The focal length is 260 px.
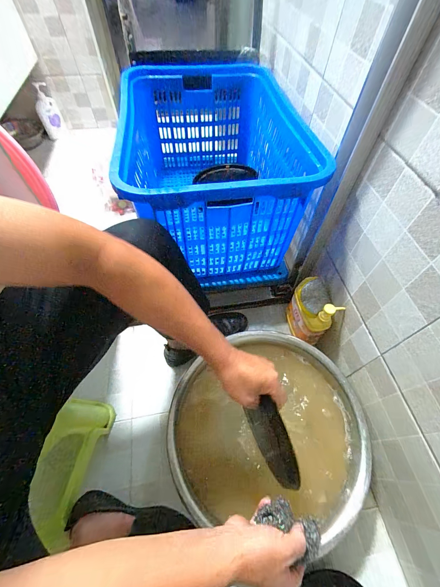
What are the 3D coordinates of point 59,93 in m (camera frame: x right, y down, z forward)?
(-0.868, -1.085, 1.378)

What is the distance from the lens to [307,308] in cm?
71.6

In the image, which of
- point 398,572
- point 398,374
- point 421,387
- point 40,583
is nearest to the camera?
point 40,583

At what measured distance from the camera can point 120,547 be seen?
1.043 ft

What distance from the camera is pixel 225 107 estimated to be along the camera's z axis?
0.882 m

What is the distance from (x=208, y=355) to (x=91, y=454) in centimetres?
50.8

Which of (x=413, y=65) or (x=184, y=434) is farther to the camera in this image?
(x=184, y=434)

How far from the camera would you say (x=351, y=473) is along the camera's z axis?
57.8 centimetres

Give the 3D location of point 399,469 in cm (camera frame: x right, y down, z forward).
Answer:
(37.6, 36.7, 55.0)

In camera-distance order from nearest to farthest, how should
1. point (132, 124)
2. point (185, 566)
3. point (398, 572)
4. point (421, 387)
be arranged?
point (185, 566) < point (421, 387) < point (398, 572) < point (132, 124)

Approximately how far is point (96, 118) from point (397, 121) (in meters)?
1.640

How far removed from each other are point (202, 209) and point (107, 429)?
635 mm

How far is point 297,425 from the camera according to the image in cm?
64.2

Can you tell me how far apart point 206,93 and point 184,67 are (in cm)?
10.2

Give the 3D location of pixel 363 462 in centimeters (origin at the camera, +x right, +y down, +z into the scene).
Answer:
(31.6, 36.9, 57.5)

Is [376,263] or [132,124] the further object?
[132,124]

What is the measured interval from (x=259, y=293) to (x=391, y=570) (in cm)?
74.5

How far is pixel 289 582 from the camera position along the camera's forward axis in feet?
1.179

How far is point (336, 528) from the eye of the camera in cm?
52.1

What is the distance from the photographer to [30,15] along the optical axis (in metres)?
1.095

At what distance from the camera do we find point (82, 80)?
1336 mm

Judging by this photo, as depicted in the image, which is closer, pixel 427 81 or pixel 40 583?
pixel 40 583

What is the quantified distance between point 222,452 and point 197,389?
15.1 cm
